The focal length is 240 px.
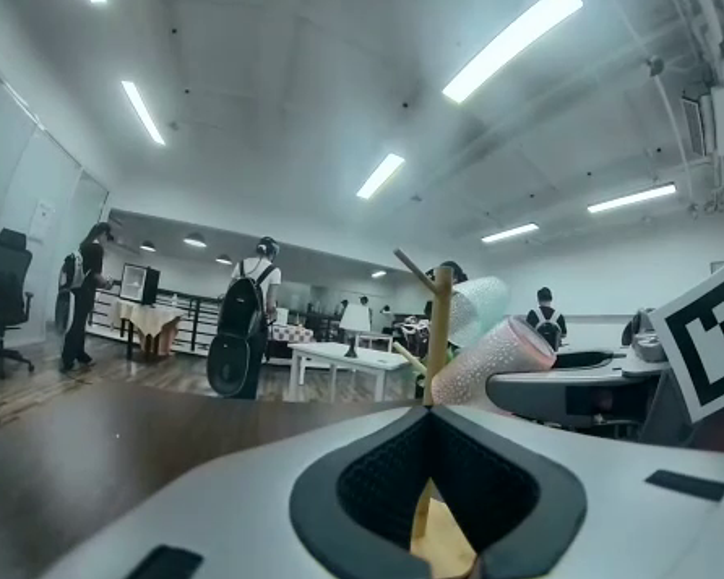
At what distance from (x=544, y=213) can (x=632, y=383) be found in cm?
495.9

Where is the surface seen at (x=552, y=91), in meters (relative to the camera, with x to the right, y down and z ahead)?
(1.806, -2.087, 1.586)

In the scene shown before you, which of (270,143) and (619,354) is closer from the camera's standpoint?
(619,354)

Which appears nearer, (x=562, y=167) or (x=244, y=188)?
(x=562, y=167)

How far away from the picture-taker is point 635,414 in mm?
76

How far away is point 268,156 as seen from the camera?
4.083 metres

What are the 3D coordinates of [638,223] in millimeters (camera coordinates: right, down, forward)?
(4769, -1242, 2518)

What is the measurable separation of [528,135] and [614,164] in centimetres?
137.4

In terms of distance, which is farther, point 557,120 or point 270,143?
point 270,143

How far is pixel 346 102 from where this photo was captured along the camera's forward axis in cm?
278.7

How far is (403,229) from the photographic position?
5.154 m

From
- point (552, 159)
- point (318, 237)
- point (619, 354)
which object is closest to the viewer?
point (619, 354)

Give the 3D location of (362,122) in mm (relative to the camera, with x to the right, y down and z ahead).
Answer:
(-82, -2318, 3070)

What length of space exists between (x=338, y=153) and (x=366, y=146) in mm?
515

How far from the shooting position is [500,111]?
7.179ft

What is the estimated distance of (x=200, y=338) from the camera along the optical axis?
4.148 m

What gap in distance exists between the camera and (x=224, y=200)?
158.88 inches

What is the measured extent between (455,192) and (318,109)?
8.442 feet

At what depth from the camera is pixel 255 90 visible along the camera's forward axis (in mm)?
2726

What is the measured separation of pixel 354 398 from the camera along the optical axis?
2.983 meters

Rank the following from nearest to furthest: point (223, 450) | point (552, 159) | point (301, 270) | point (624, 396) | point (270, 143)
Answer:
point (624, 396) < point (223, 450) < point (552, 159) < point (270, 143) < point (301, 270)

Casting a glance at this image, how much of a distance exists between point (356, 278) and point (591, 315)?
5226 mm

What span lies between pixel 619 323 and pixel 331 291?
6.019 m
